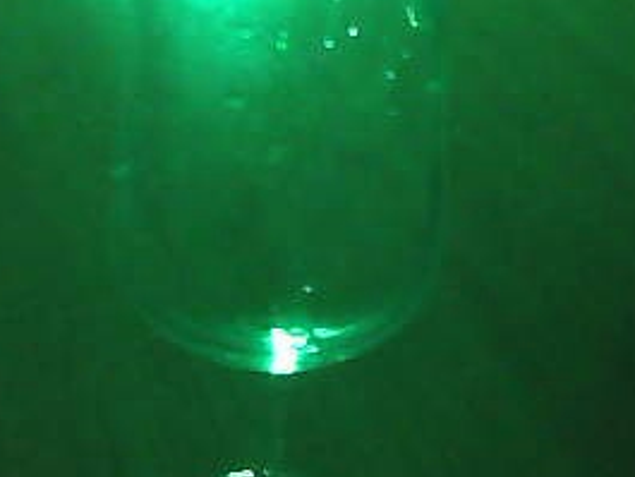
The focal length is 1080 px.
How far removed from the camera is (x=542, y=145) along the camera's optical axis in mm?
528

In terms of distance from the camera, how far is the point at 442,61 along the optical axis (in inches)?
22.65

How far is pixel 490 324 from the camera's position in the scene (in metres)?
0.434

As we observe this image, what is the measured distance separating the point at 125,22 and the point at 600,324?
0.996 feet

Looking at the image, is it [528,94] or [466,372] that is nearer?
[466,372]

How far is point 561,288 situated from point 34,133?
0.250 m

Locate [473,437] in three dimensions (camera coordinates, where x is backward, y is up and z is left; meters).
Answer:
(-0.392, -0.071, -0.056)

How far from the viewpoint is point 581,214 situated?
489mm

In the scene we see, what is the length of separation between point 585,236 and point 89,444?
232mm

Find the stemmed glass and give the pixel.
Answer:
(279, 128)

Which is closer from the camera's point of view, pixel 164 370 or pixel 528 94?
pixel 164 370

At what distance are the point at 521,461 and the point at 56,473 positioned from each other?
0.159 metres

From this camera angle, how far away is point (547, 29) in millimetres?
613

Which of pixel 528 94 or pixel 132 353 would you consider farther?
pixel 528 94

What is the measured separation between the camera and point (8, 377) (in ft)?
1.314

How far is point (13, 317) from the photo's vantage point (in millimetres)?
423

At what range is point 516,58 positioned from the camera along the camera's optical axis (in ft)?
1.923

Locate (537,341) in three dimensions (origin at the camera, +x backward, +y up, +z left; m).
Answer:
(-0.429, -0.041, -0.087)
